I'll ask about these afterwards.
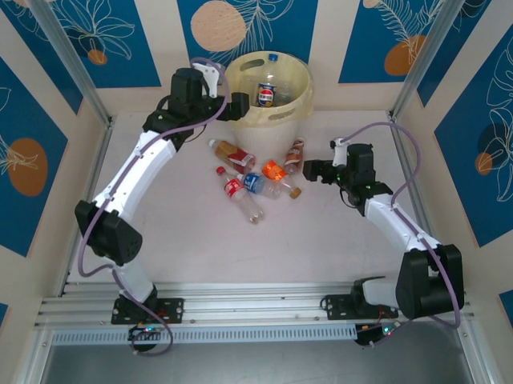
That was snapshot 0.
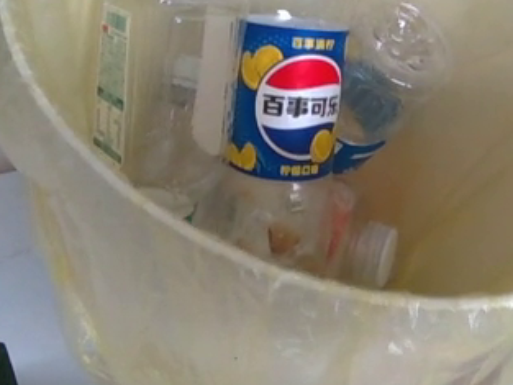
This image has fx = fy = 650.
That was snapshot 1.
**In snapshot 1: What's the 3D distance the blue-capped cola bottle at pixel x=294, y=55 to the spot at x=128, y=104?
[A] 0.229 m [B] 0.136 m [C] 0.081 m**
C

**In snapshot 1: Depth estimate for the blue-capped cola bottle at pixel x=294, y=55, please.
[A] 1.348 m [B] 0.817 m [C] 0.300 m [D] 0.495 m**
C

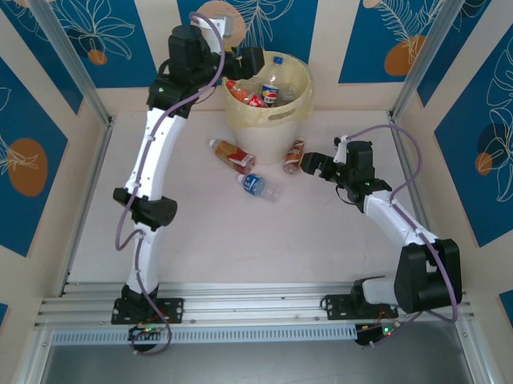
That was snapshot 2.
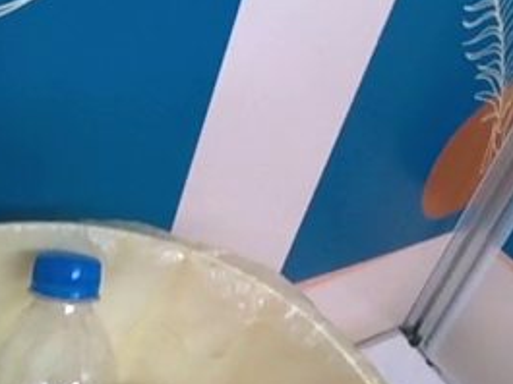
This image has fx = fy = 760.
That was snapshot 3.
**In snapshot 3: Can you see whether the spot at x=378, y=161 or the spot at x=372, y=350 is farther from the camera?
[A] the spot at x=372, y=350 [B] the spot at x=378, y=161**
A

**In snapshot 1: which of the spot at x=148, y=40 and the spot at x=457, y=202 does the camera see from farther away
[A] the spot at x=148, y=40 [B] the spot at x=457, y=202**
B

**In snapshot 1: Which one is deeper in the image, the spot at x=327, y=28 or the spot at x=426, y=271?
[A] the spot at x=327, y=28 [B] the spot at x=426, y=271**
B

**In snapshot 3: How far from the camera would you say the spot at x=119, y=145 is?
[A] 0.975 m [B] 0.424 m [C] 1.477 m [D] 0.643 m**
B

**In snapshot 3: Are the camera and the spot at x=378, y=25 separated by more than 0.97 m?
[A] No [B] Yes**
A

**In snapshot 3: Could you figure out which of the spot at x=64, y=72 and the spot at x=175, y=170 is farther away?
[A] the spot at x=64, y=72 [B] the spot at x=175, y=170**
B

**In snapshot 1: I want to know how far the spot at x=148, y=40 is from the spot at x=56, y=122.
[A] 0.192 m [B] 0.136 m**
B

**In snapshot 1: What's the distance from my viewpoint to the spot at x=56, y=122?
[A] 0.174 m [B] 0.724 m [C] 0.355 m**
A

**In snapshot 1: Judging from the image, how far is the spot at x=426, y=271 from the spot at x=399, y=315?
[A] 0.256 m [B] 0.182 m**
A

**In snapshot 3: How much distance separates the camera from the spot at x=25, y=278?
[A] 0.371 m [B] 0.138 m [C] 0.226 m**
A

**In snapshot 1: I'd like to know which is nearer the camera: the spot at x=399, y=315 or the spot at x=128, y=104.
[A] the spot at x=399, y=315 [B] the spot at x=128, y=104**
A

